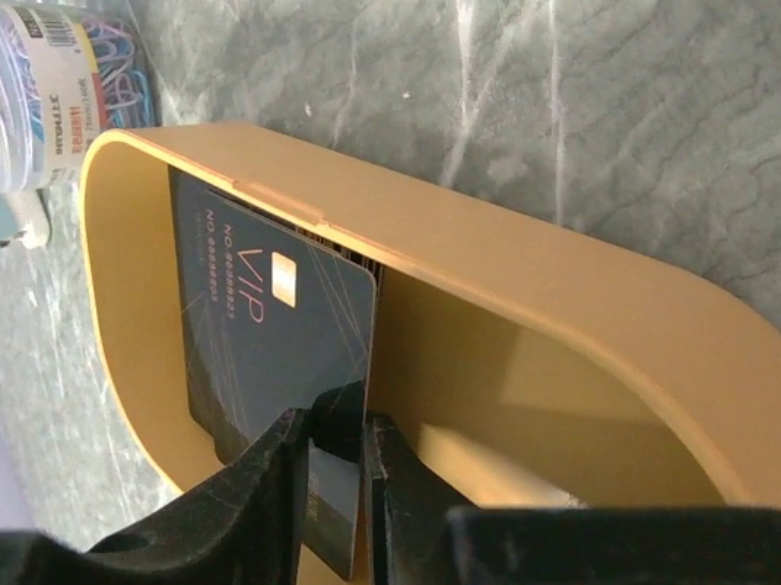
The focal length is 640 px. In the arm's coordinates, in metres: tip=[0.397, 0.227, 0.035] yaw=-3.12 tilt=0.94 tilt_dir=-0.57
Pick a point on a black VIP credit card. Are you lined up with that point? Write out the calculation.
Black VIP credit card: at (275, 291)
Going straight down, the gripper lands at: (337, 426)
Offset right in the image ≈ -0.017 m
Offset up in the image ≈ 0.029 m
Image right, in the arm's axes = (cos(yaw), sin(yaw)) = (cos(-3.12), sin(-3.12)) = (-1.000, -0.022)
Image up, in the arm's axes = (-sin(yaw), cos(yaw)) = (0.022, -1.000)
Move = offset right · image right + offset up · image up = -0.017 · (-1.000, -0.022) + 0.029 · (0.022, -1.000) = (0.018, -0.029) m
New position = tip + move = (0.397, 0.227) + (0.018, -0.029) = (0.415, 0.198) m
Distance to move = √(0.018² + (-0.029)²) = 0.034 m
Lined up (within 0.02 m)? 0.034 ≥ 0.02, so no
